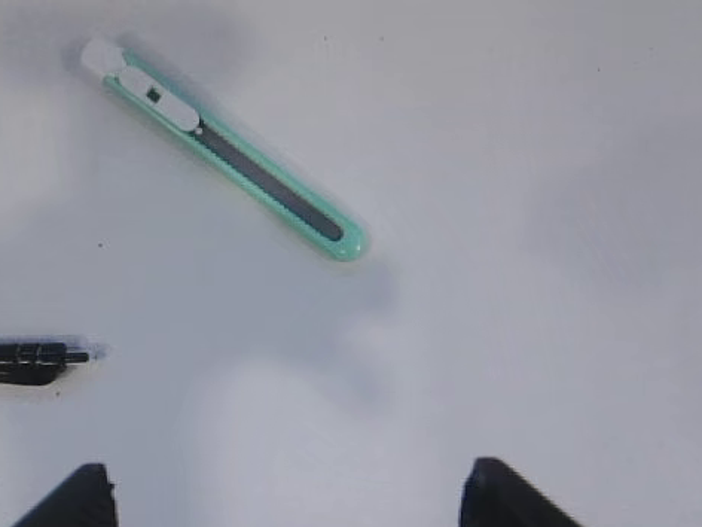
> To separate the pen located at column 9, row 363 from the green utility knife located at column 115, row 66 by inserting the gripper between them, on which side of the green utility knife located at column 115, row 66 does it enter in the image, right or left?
Left
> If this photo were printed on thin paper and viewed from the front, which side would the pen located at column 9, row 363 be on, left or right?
Left
